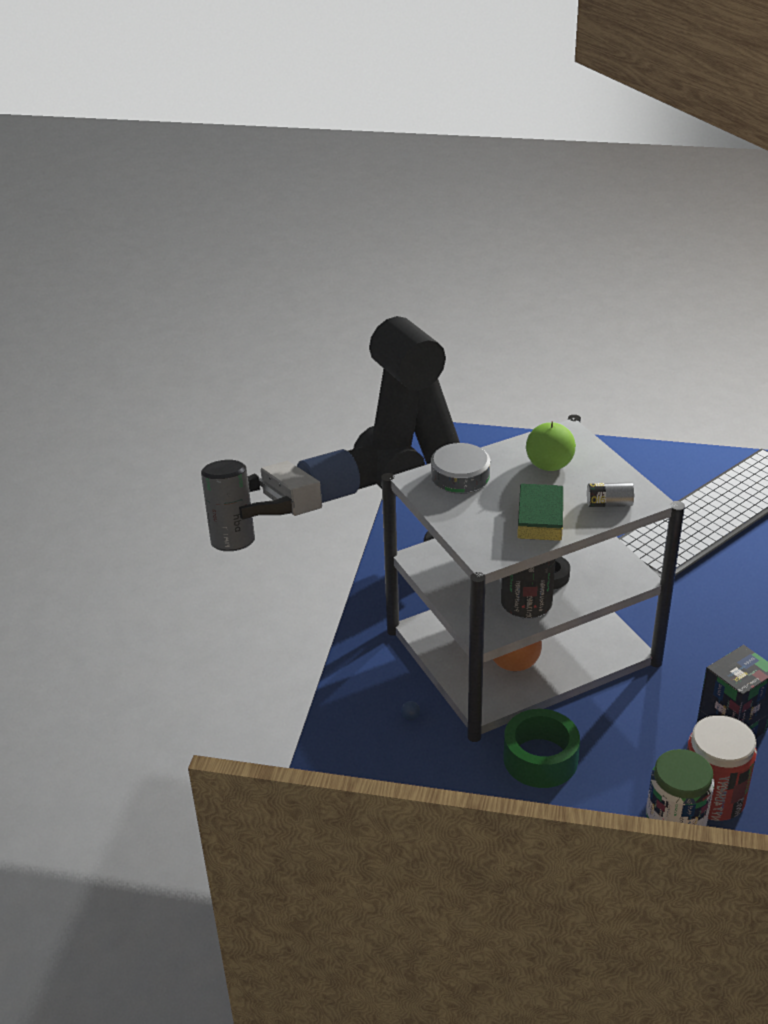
The jar near <680, 788> and pixel <561, 685>: which one is nearer to the camera?
Answer: Looks like the jar near <680, 788>.
Where along the depth axis is pixel <710, 925>, counting from the camera?
Answer: Looks like 1.35 m.
How far does the can near <460, 468> lie from the point of view of this shot?
Answer: The camera is 1.79 m from the can near <460, 468>.
How far into the scene is the box near <737, 689>, counting from the camera?
Answer: Estimated at 1.72 m.
How much distance separates the camera from pixel <405, 709>?
Answer: Somewhere near 1.85 m.
Depth to pixel <78, 582>, please.
Answer: It's roughly 3.49 m from the lens.
